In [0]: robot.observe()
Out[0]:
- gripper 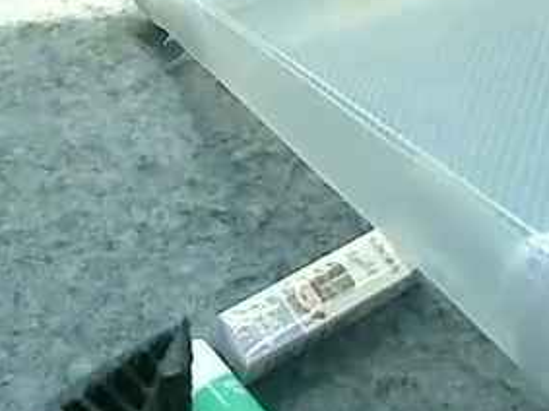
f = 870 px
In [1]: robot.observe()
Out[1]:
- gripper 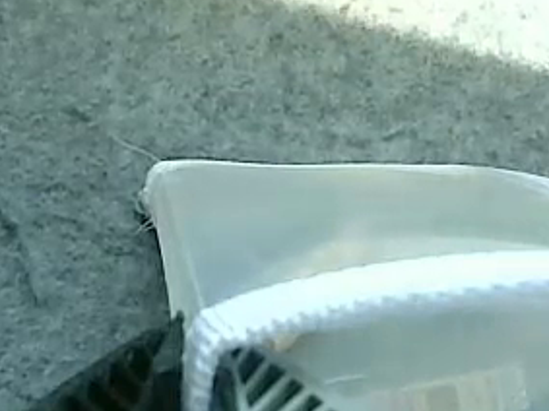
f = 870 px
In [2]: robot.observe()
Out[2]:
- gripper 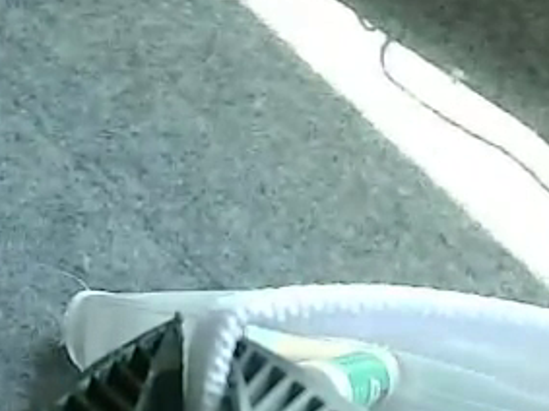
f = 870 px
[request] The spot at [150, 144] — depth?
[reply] 36.2cm.
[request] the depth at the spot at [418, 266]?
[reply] 36.5cm.
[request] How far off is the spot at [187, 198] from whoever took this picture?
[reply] 35.3cm.
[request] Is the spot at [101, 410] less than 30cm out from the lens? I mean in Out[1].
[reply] Yes.
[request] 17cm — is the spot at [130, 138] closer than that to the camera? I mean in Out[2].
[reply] No.
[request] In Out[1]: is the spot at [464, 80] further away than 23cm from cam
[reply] Yes.
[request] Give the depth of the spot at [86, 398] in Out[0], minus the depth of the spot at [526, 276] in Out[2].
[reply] -26.5cm.
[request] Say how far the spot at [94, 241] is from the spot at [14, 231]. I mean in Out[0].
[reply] 2.4cm.
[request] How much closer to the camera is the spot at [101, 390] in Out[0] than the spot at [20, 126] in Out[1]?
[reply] 19.1cm.
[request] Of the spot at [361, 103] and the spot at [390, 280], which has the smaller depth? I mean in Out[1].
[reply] The spot at [390, 280].
